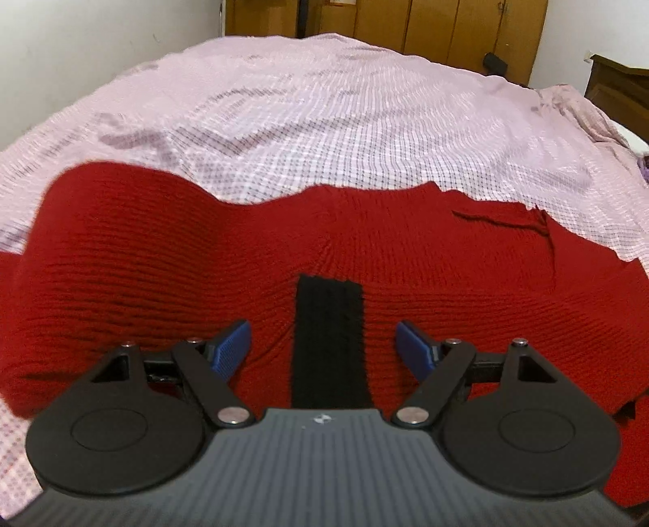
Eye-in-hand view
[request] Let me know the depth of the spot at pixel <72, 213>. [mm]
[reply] 108
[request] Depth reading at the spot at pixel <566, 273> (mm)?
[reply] 227
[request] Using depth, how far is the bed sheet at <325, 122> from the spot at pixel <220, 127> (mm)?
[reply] 133
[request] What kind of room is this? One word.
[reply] Bedroom
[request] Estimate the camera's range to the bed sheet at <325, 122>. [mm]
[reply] 365
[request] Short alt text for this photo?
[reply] Gripper over a red knit garment
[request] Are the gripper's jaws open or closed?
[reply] Open
